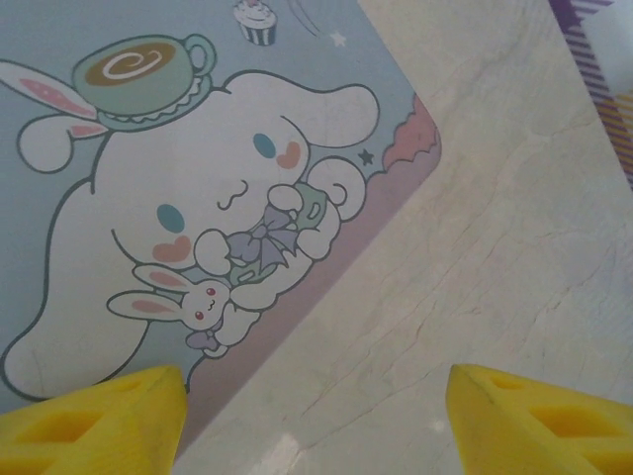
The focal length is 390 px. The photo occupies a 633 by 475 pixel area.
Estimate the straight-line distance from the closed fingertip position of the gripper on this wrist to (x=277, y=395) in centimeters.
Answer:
10.0

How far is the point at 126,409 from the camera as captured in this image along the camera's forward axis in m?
0.069

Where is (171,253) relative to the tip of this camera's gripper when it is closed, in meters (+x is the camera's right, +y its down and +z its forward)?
(-0.036, -0.031, 0.004)

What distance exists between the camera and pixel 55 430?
7.0 centimetres

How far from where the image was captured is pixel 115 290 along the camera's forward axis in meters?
0.091

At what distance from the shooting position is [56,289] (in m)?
0.085

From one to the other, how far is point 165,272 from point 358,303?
0.133m

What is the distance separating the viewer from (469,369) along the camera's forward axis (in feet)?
0.280

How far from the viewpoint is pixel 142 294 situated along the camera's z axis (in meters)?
0.093

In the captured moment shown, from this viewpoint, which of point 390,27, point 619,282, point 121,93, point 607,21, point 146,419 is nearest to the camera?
point 146,419

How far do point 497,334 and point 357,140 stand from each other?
19.8 cm

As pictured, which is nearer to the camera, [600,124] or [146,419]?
[146,419]

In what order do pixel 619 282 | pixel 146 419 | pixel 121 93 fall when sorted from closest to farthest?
pixel 146 419 < pixel 121 93 < pixel 619 282

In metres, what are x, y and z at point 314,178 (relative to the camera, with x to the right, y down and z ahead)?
(0.001, -0.018, 0.119)

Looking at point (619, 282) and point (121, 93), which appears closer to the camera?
point (121, 93)

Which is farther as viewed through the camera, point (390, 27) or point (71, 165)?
point (390, 27)

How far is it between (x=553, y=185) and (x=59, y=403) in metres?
0.353

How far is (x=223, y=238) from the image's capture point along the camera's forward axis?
0.104m

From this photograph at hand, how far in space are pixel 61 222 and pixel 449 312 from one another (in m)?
0.217

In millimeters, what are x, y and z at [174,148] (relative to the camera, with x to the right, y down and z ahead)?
(-35, -23, 100)

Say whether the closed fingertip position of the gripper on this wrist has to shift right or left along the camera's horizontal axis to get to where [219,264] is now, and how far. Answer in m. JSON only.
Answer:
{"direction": "left", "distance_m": 0.025}

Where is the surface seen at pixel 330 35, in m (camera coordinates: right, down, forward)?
(0.007, -0.068, 0.129)

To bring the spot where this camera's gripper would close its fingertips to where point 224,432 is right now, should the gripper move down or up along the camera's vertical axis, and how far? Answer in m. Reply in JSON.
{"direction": "down", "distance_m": 0.050}

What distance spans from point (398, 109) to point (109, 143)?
0.312ft

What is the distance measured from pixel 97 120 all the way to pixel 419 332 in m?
0.198

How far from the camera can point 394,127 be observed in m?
0.137

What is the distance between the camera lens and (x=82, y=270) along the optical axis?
0.088 metres
